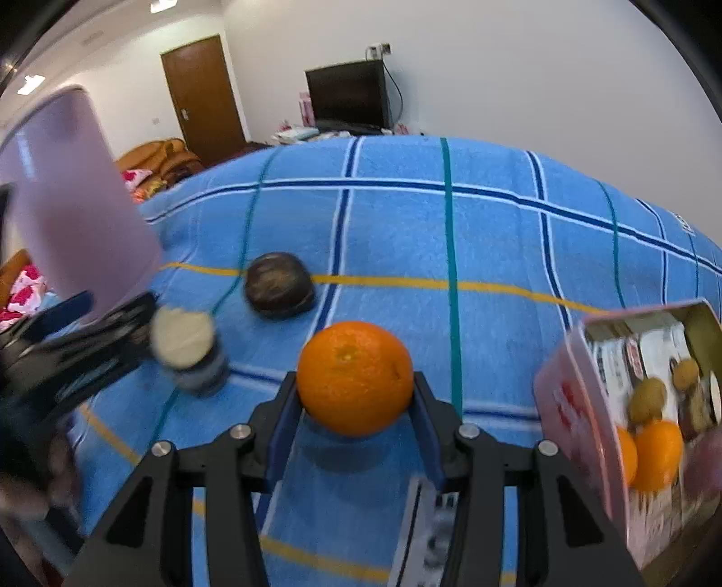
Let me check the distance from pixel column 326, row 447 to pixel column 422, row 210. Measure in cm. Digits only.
15.8
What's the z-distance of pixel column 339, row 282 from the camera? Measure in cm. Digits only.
17.7
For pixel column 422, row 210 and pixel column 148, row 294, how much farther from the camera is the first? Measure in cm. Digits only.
3.4
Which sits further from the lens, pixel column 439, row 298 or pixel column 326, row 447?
pixel column 439, row 298
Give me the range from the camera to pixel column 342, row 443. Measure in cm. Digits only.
11.2
